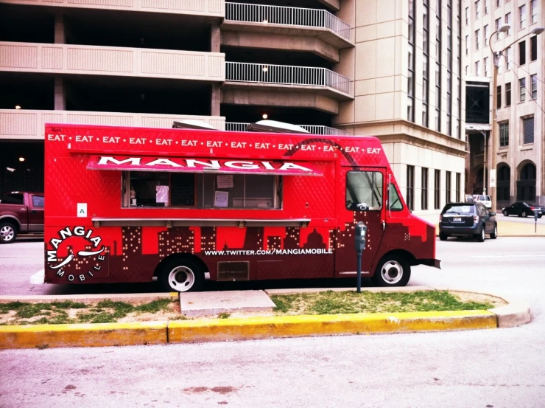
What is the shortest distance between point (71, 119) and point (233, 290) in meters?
17.6

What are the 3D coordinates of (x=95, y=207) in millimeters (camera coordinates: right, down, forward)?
(-2850, 59, 7867)

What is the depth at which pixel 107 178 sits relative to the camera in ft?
25.9

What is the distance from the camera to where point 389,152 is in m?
28.6

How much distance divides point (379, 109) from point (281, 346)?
24984 mm

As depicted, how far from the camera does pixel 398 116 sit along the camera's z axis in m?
28.2

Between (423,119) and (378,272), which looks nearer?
(378,272)

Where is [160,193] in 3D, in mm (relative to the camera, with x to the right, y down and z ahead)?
(-1865, -171, 8117)

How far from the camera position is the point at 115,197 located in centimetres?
793

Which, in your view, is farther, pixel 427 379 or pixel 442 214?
pixel 442 214

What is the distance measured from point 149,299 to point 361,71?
25.2 meters

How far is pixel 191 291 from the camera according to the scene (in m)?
8.25

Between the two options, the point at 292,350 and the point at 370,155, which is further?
the point at 370,155

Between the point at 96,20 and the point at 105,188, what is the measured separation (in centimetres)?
1914

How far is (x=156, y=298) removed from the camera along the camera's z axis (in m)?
7.34

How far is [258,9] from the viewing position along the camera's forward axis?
91.9 feet

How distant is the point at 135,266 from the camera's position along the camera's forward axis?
8.03 metres

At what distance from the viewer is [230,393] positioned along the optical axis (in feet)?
14.7

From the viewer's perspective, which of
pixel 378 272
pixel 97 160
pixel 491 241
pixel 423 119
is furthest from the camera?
pixel 423 119

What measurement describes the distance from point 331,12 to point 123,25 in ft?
41.1

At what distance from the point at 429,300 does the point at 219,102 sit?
18967mm

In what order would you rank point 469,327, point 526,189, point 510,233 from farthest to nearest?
point 526,189
point 510,233
point 469,327

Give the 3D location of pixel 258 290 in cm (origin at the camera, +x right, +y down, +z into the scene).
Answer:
(-24, 145, 823)
